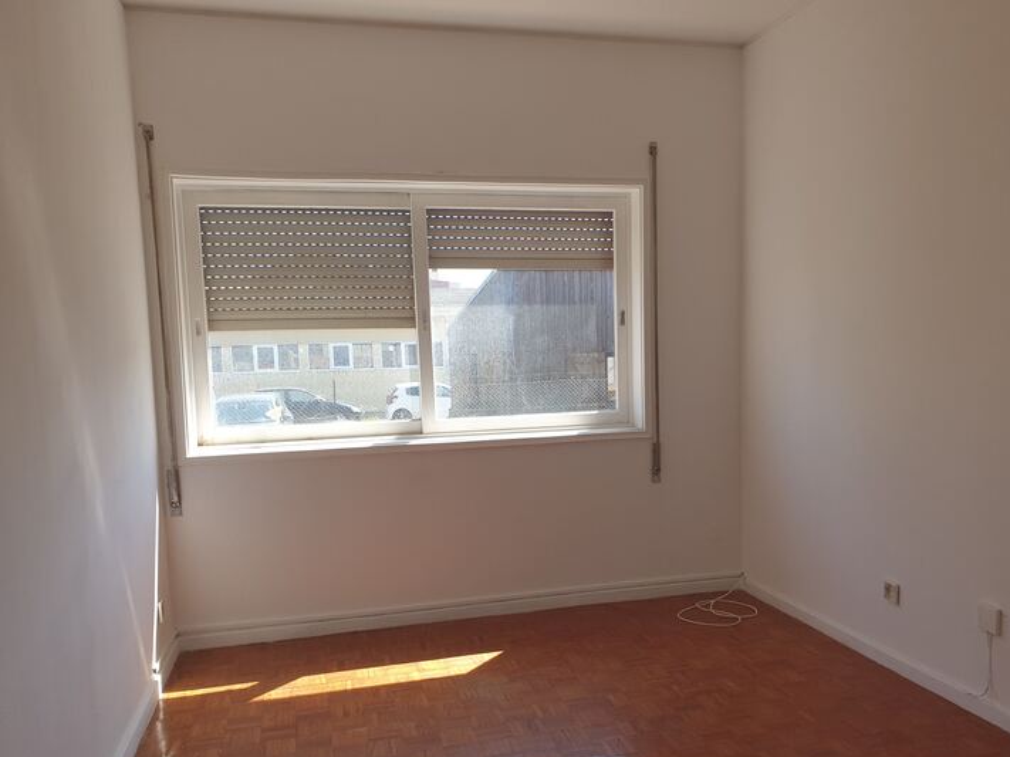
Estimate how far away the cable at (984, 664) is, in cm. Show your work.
Opposite edges: (988, 633), (984, 697)
Actual span ≈ 21.6 cm
Span in the image = √((988 - 984)² + (697 - 633)²) = 64 px
Focal length ≈ 850 px
Distance = focal length × actual span / span in the image = 850 × 21.6 / 64 = 286.9 cm
